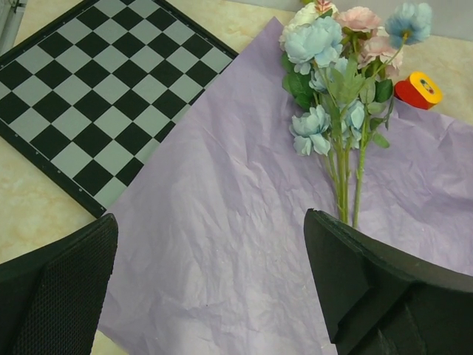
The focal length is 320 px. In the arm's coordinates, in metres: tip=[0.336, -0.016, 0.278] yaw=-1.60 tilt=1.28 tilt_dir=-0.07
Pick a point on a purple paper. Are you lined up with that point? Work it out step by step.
Purple paper: at (213, 292)
Where the gripper would land, going straight down: (183, 275)
Error right in the image ≈ 0.036 m
Error up in the image ≈ -0.017 m
Image right, in the arm's axes = (cos(yaw), sin(yaw)) = (cos(-1.60), sin(-1.60)) = (-0.029, -1.000)
Image up, in the arm's axes = (-sin(yaw), cos(yaw)) = (1.000, -0.029)
Move = error right × image right + error up × image up = 0.036 × (-0.029, -1.000) + (-0.017) × (1.000, -0.029) = (-0.018, -0.036) m
Goal = tip + move = (0.336, -0.016) + (-0.018, -0.036) = (0.318, -0.052) m
Length of the move = √((-0.018)² + (-0.036)²) = 0.040 m
Lined up (within 0.02 m)? 0.040 ≥ 0.02, so no
